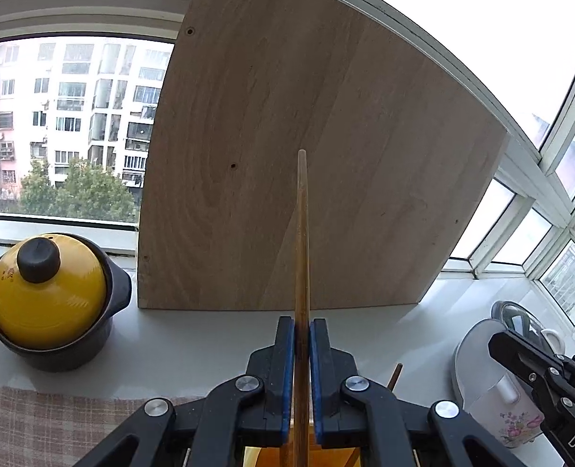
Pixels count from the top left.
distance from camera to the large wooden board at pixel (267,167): 0.305 meters
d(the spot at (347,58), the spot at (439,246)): 0.389 meters
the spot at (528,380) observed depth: 0.104 meters
